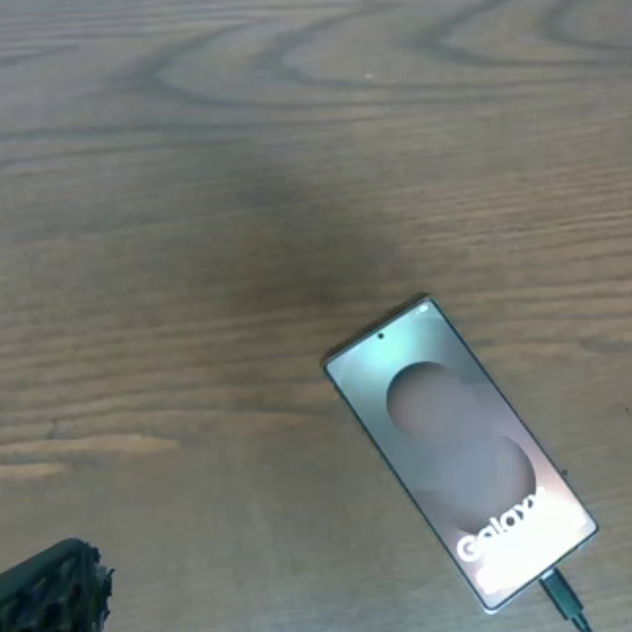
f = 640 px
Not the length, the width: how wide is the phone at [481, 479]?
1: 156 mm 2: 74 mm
2
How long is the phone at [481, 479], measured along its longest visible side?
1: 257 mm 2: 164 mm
2
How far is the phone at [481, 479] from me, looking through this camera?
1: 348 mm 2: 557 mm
1
